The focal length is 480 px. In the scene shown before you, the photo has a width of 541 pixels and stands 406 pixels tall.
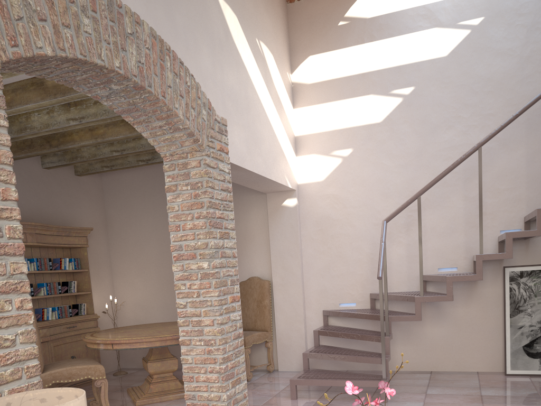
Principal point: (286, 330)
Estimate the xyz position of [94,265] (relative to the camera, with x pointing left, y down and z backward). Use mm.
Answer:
(2656, -905, -6629)

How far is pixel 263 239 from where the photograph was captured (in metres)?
6.11

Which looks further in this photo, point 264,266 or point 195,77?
point 264,266

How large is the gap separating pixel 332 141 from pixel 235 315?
109 inches

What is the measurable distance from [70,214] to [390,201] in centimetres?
407

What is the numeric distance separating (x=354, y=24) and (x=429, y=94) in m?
1.19

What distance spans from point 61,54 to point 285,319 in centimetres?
405

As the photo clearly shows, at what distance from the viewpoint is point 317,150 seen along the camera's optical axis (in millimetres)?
5721

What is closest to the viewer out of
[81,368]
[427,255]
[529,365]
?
[81,368]

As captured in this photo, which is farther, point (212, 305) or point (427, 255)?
point (427, 255)

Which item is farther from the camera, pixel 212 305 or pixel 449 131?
pixel 449 131

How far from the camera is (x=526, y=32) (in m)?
4.85

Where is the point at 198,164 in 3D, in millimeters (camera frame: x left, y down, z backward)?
(684, -1295, -3731)

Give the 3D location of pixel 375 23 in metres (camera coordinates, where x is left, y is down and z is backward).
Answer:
(-0.98, -3.41, -5.31)

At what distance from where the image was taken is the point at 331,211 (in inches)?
227

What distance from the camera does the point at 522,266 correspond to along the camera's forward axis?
5.05 metres

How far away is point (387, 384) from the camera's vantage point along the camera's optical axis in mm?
1853

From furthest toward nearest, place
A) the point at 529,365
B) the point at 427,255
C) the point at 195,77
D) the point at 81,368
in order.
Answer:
the point at 427,255
the point at 529,365
the point at 81,368
the point at 195,77

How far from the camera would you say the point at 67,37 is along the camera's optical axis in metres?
2.40

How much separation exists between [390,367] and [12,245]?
178 inches

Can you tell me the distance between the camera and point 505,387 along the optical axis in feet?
15.5

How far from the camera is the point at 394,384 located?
16.9 feet

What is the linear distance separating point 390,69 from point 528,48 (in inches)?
54.3
